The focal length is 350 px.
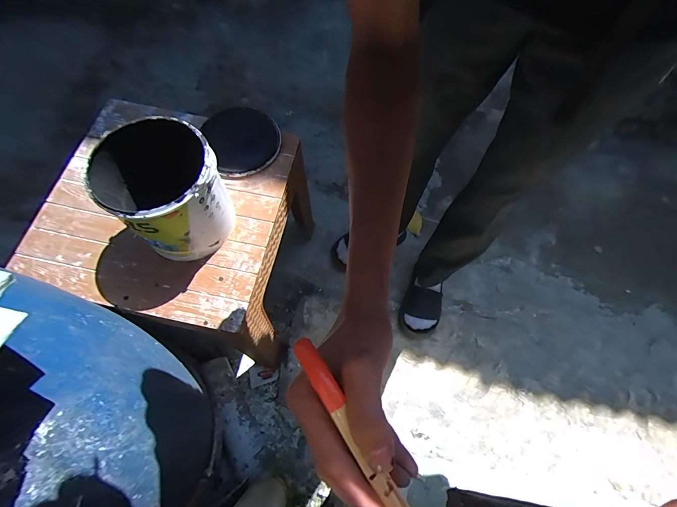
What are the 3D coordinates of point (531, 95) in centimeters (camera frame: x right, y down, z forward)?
(29.3, -24.1, 52.8)

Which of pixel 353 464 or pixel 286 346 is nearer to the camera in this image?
pixel 353 464

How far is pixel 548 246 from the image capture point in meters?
1.231

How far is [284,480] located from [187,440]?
0.261 metres

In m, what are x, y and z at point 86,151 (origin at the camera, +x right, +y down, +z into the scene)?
(-0.548, -0.221, 0.751)

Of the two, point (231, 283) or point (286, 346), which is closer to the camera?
point (231, 283)

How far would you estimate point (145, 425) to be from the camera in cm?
46.2

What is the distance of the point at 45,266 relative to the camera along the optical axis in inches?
24.74

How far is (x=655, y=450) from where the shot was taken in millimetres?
956

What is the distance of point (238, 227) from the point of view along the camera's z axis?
693mm

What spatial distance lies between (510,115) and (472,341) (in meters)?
0.703

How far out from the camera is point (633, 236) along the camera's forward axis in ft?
4.236

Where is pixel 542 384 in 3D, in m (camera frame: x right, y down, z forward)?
(0.600, 0.386, 1.018)

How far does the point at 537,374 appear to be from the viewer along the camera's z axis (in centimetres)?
103.0

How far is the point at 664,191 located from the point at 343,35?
153.1 centimetres

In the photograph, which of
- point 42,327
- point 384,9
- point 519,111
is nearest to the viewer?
point 384,9

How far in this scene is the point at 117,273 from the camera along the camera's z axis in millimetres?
638

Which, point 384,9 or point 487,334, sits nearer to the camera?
point 384,9

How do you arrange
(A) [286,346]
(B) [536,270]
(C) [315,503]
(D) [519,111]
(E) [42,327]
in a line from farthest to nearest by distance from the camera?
(B) [536,270]
(A) [286,346]
(C) [315,503]
(D) [519,111]
(E) [42,327]

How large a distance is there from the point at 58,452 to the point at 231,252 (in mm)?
393

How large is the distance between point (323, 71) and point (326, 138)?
1.342ft

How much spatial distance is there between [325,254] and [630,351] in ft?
3.319

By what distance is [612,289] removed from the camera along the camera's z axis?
118.6 cm
